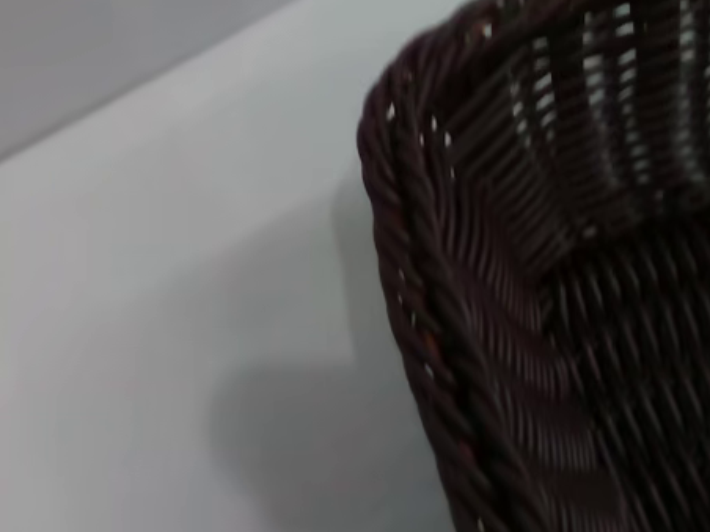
[INFO] camera-to-spot at pixel (344, 226) distance: 40.7 centimeters
[INFO] the spot at pixel (112, 476) / the spot at pixel (344, 226) distance: 14.0 centimeters
[INFO] the spot at pixel (247, 74) depth value: 42.8 centimeters
[INFO] the spot at pixel (211, 159) to the spot at pixel (241, 275) dist: 5.5 centimeters
[INFO] the spot at pixel (241, 275) depth estimate: 40.3 centimeters
[INFO] sensor-to-spot at pixel (112, 476) distance: 38.0 centimeters
